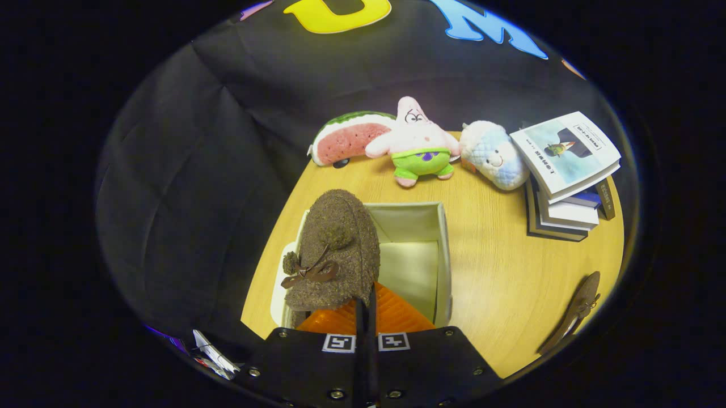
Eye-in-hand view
How far from the camera would you say the point at (332, 186) is? A rough figure will do.
Answer:
520 mm
The wooden tabletop seen at (499, 272): more than 500 mm from the lens or not? Write 1 for yes and 0 for no.
Answer:
0
What is the distance between the camera and the point at (336, 130)? A rough figure will do.
Answer:
450 mm
For the log: distance between the point at (516, 202) and the pale plush seen at (493, 156)? A rough figure will do.
Answer:
129 mm
Distance of the watermelon plush seen at (351, 139) from the lens? A rough figure will do.
Answer:
450 mm
Need depth of the point at (447, 188) from the camera. A rough figure will do.
Answer:
388 mm
what is distance of the pale plush seen at (493, 156) to the camera
A rough figure will do.
Answer:
289 mm
